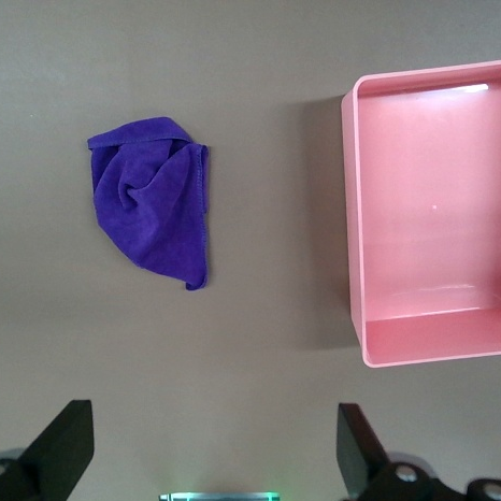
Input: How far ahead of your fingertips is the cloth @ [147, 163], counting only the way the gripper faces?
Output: 33.7 cm
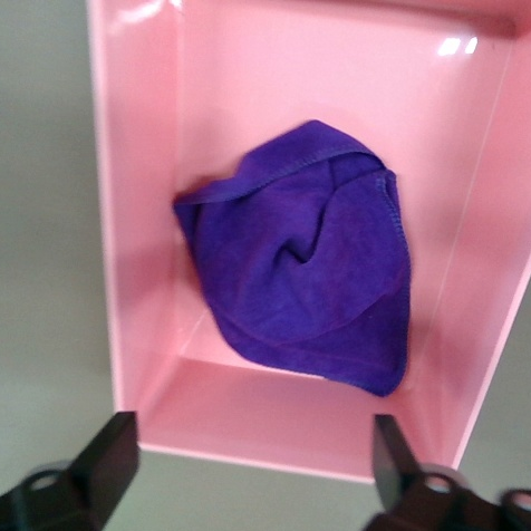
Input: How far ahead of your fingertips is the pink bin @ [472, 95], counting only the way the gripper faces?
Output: 15.0 cm
